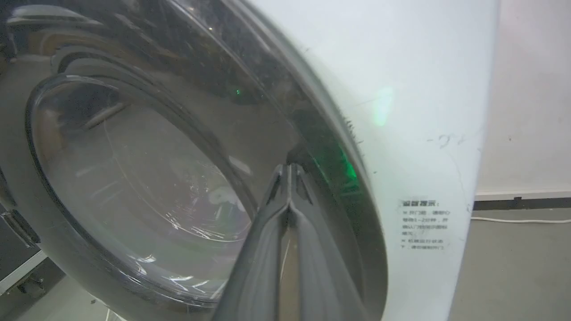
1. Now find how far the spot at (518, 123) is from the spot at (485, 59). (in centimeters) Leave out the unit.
70.5
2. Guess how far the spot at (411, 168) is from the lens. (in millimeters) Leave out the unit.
132
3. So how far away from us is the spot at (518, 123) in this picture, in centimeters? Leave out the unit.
55.5
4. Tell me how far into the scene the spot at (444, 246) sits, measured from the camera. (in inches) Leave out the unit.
5.9
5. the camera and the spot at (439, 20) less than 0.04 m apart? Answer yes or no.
No.
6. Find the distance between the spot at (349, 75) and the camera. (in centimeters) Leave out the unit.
11.8
